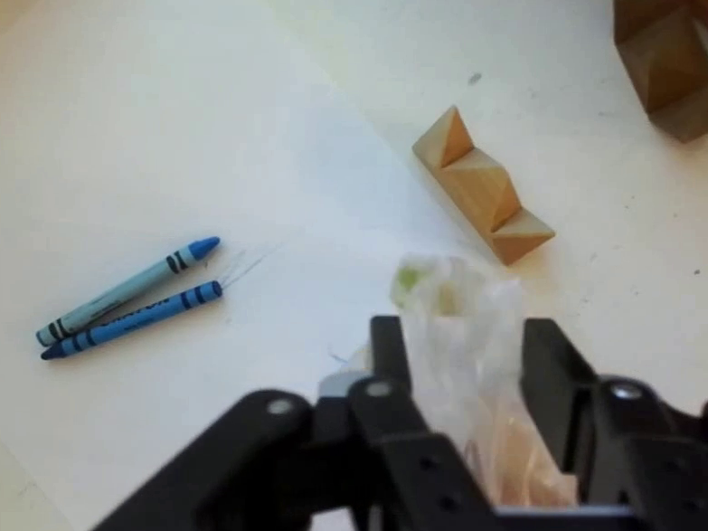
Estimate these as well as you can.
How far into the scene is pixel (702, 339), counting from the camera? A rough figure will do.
Roughly 11 in

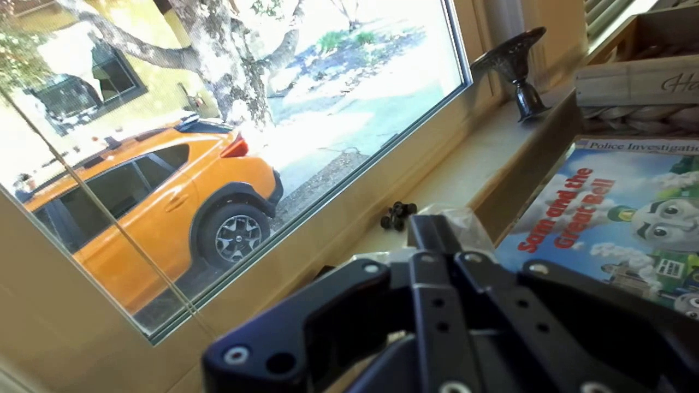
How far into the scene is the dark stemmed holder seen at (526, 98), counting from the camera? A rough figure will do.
Roughly 19 in

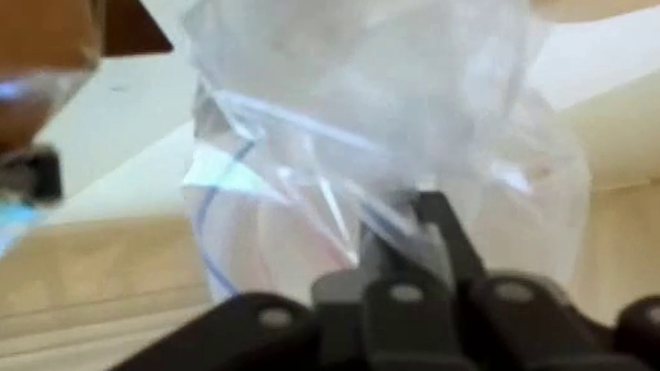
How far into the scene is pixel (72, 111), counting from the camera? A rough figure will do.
Roughly 11 in

